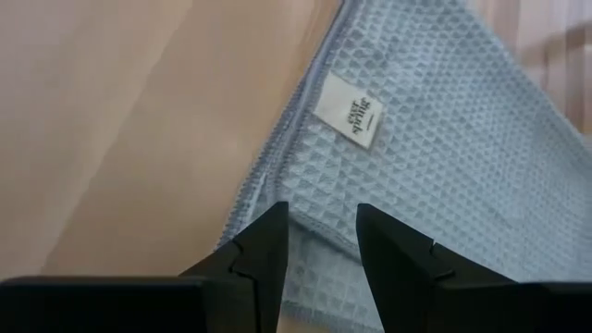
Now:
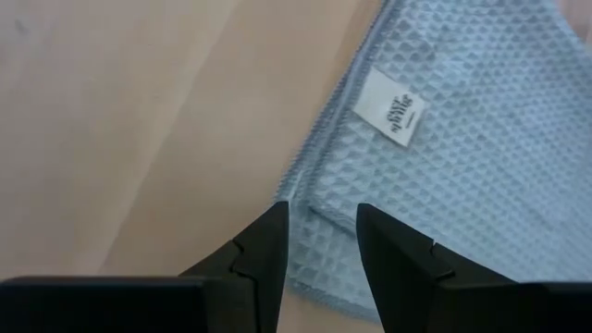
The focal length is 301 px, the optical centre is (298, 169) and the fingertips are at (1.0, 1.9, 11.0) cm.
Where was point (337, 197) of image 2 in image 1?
[304, 200]
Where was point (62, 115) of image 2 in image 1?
out of view
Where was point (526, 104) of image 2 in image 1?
[474, 110]
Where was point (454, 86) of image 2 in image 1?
[408, 92]
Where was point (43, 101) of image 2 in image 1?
out of view
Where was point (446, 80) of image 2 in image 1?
[399, 86]
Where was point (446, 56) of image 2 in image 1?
[398, 65]
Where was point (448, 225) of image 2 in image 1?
[415, 225]
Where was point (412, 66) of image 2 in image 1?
[366, 72]
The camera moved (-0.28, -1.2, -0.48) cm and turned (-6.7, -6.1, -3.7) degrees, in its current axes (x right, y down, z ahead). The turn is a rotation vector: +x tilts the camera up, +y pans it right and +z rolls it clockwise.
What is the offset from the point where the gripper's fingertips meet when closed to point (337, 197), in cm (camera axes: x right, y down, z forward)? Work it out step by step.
Same point in image 1: (304, 200)
Lens distortion: small
With the camera's turn undone = (304, 200) rotated by (6.7, 6.1, 3.7) degrees = (335, 166)
Disparity in y = 166 - 197 = -31 px
Pixels from centre = 166 - 169 = -3 px
Depth = (focal length · move down - pixels from centre · move ahead) / disparity = (301 · (-1.2) - (-3) · (-0.48)) / (-31) = (-361.2 - 1.44) / (-31) = -362.64 / (-31) = 11.7 cm
Right of the camera = (x - centre x) · depth / focal length = (337 - 298) · 11.7 / 301 = 1.5 cm
Down from the camera = (y - centre y) · depth / focal length = (197 - 169) · 11.7 / 301 = 1.1 cm
From the fingertips = (right, down, depth) - fingertips = (1.5, 1.1, 11.7) - (1.0, 1.9, 11.0) = (0.5, -0.8, 0.7) cm
If I closed now, would that point be between the fingertips? maybe
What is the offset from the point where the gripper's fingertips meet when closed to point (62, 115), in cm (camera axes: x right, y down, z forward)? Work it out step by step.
Same point in image 1: out of view, so can't triangulate
Depth ≈ 9.2 cm
Right of the camera ≈ -7.4 cm
Down from the camera ≈ -1.7 cm
From the fingertips = (right, down, depth) - fingertips = (-7.4, -1.7, 9.2) - (1.0, 1.9, 11.0) = (-8.4, -3.6, -1.8) cm
If I closed now, would that point be between the fingertips? no
